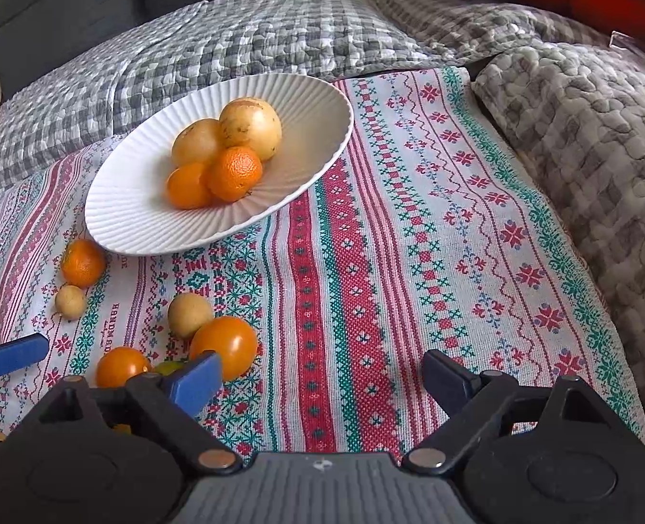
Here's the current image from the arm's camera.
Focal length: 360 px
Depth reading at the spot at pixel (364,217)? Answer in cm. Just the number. 21.3
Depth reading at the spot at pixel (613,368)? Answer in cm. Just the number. 13.1
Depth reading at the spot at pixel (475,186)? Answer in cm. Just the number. 22.3
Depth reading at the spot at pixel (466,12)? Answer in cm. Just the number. 31.5
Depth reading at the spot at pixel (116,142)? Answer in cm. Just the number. 34.4
